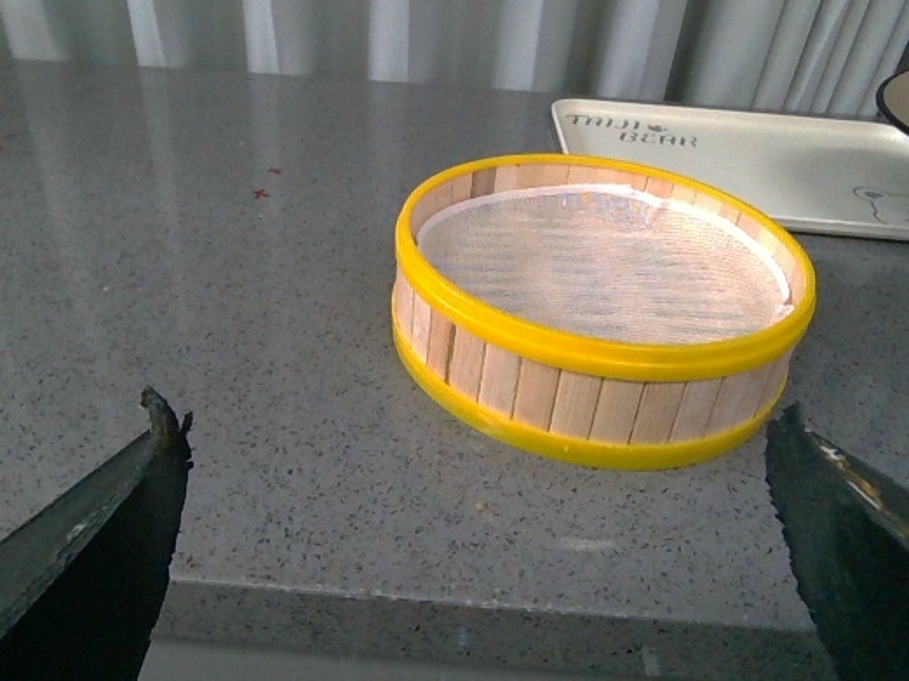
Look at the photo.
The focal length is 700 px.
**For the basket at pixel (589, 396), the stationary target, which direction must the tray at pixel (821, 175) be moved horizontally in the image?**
left

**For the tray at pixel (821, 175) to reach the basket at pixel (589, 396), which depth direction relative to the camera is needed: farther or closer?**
closer

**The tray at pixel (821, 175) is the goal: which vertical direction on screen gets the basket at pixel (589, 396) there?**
up

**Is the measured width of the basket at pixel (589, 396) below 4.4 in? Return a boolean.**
false

